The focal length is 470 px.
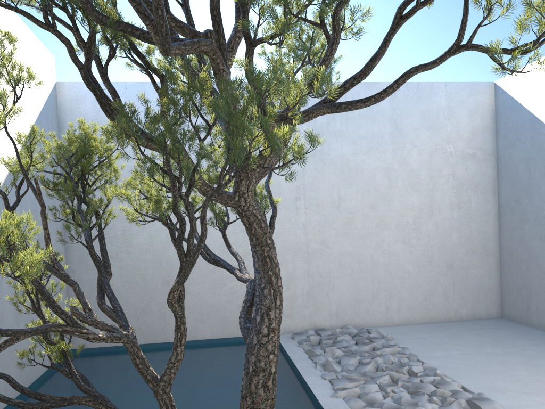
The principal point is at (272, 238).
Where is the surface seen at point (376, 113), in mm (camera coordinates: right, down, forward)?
(1163, -1409, 5287)

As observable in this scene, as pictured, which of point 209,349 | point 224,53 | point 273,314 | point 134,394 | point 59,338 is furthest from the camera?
point 209,349

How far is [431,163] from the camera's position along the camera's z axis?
5.39 metres

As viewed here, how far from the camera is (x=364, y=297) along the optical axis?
5309 mm

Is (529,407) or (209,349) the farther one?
(209,349)

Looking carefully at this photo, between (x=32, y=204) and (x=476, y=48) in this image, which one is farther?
(x=32, y=204)

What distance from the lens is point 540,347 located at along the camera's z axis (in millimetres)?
4210

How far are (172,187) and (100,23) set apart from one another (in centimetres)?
54

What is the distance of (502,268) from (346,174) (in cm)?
215

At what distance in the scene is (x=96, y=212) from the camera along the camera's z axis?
247cm

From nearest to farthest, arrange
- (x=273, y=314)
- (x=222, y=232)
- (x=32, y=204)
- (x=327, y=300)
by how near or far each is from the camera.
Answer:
(x=273, y=314) → (x=222, y=232) → (x=32, y=204) → (x=327, y=300)

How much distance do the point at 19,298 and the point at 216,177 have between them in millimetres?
1222

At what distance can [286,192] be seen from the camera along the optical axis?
5164 mm

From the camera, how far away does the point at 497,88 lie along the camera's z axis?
17.8 ft

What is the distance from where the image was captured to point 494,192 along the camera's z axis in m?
5.51

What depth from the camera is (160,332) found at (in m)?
5.00

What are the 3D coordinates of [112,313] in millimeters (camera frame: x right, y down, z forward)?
(-765, 360, 2251)

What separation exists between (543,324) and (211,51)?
4661 millimetres

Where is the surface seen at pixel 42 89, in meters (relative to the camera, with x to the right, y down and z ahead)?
(-2.14, -1.39, 4.40)

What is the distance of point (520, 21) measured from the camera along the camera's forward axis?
130cm

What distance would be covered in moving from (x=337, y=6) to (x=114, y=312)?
167cm

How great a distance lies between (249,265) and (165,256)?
90 centimetres

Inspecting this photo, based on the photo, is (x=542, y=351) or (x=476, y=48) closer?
(x=476, y=48)
